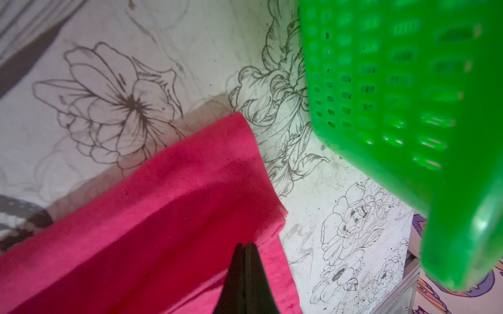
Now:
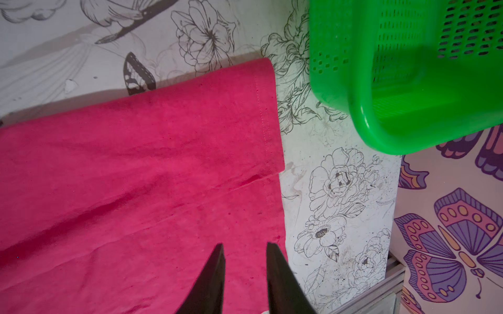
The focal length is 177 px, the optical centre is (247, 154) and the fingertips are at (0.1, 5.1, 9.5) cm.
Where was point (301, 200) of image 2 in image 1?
[312, 256]
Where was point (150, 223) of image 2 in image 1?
out of view
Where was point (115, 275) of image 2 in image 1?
out of view
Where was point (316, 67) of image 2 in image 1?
[315, 107]
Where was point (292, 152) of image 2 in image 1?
[296, 213]
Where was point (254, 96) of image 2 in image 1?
[226, 171]
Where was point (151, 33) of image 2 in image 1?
[5, 137]
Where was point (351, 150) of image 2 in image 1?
[367, 180]
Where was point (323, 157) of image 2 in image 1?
[335, 202]
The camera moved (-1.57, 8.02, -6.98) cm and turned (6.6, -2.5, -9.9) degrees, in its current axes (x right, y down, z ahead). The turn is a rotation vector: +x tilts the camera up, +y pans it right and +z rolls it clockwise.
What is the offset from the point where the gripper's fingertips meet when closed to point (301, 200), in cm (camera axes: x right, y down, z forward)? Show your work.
Match in image 1: (312, 256)
Lens distortion: small
Corrected for the turn = (312, 256) rotated by (-6.6, 2.5, 9.9) degrees = (304, 299)
Parallax in y = 299 - 200 = 99 px
Pixels from centre = 299 - 154 = 145 px
Depth = (focal length * move down - pixels from centre * move ahead) / parallax = (177 * 8.02 - 145 * (-6.98)) / 99 = (1419.54 - (-1012.1)) / 99 = 2431.64 / 99 = 24.6 cm
Right of the camera ≈ 7.4 cm
Down from the camera ≈ 6.0 cm
From the fingertips = (right, down, depth) - fingertips = (7.4, 6.0, 24.6) - (0.1, 5.1, 9.5) = (7.3, 0.9, 15.1) cm
Between the fingers? no
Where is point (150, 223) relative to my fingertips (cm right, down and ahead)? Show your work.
Match in image 1: out of view, so can't triangulate
Estimated depth ≈ 18.6 cm
Right of the camera ≈ -10.2 cm
Down from the camera ≈ 6.7 cm
From the fingertips = (right, down, depth) - fingertips = (-10.2, 6.7, 18.6) - (0.1, 5.1, 9.5) = (-10.3, 1.6, 9.1) cm
Between the fingers? no
